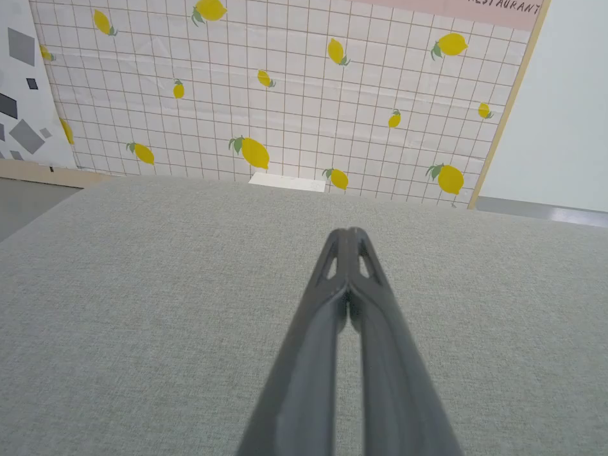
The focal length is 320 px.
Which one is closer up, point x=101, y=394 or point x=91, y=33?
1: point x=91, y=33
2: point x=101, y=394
2: point x=101, y=394
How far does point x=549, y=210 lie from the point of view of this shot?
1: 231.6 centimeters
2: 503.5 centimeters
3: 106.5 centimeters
3: 106.5 centimeters
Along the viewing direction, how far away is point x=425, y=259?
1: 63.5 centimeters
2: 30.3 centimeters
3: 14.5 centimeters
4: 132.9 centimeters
2: 30.3 centimeters
